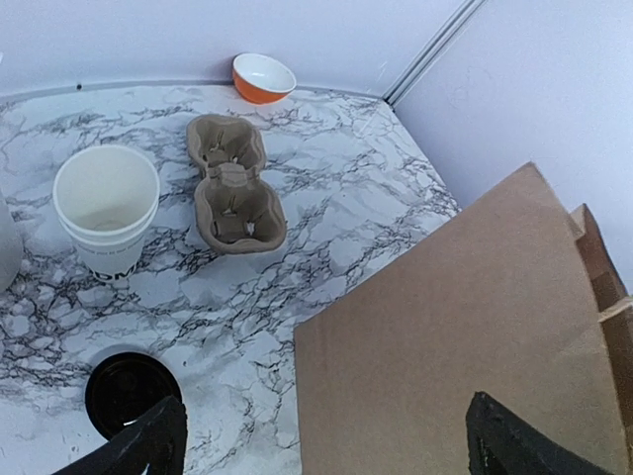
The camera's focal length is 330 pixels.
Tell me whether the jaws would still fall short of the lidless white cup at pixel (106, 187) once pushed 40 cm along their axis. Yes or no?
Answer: no
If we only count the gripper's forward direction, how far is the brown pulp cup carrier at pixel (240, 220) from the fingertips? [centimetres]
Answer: 32.5 cm
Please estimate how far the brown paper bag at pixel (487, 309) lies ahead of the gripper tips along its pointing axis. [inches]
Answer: 2.9 in
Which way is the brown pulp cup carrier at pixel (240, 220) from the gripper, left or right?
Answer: left
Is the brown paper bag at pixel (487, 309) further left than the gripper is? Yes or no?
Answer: no
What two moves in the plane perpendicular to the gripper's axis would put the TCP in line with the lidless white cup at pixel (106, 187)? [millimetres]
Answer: left 199 mm, up 26 mm
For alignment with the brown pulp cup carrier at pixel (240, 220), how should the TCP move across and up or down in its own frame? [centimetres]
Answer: left 10.5 cm, down 5.8 cm
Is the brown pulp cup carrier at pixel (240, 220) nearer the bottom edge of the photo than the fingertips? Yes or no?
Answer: no
